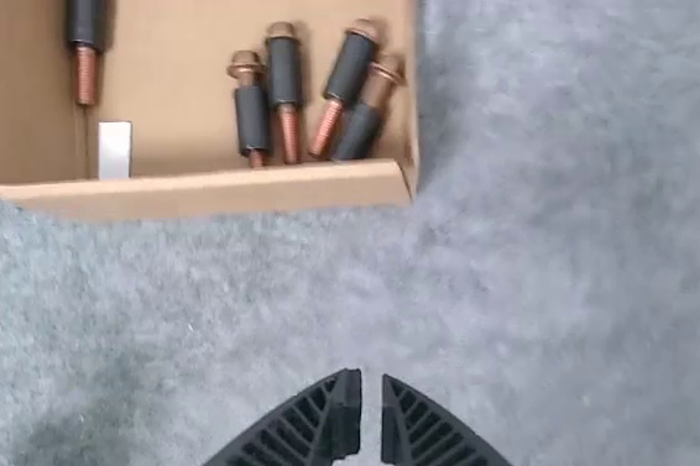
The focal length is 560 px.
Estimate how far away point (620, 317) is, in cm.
29.2
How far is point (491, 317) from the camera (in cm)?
29.7
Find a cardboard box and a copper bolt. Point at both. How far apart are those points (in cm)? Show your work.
Cardboard box: at (166, 83), depth ≈ 31.3 cm
Copper bolt: at (87, 58), depth ≈ 30.6 cm
Offset in the image plane ≈ 4.2 cm
Depth offset = 31.3 − 30.6 = 0.7 cm
Total distance = √(offset in the image plane² + depth offset²) = √(4.2² + 0.7²) = 4.3 cm
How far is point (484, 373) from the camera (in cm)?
29.6
